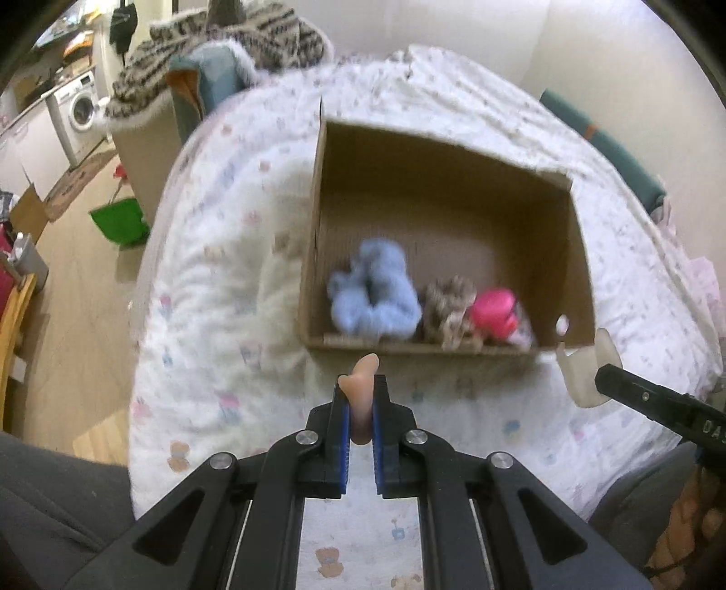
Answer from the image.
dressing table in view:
nope
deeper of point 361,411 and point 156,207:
point 156,207
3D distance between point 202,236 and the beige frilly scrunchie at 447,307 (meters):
0.273
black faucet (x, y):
black faucet not visible
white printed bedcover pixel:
218,291
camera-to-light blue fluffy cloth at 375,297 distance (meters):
0.242
